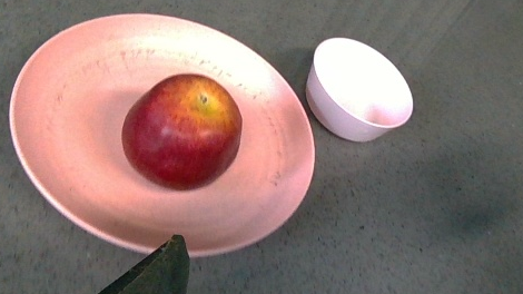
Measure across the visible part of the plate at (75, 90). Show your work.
Actual size: about 21.7 cm
Edge pixels: (11, 121), (313, 147)
Apparent size = sqrt((313 - 11)^2 + (147 - 121)^2) = 303 px
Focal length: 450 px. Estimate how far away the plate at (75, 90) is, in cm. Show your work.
Distance = focal length * actual size / apparent size = 450 * 21.7 / 303 = 32.2 cm
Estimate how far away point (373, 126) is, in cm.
41.8
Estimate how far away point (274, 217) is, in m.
0.335
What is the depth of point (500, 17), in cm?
87.6
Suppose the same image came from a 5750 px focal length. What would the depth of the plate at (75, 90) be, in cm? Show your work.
Distance = focal length * actual size / apparent size = 5750 * 21.7 / 303 = 411.8 cm
